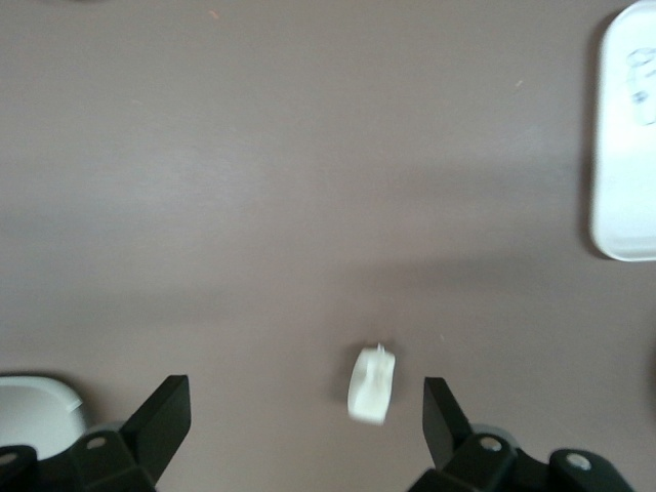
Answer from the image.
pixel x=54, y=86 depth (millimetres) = 359
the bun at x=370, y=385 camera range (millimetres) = 369
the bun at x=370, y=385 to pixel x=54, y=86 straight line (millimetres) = 399
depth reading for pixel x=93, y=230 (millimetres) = 381
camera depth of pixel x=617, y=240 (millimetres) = 368
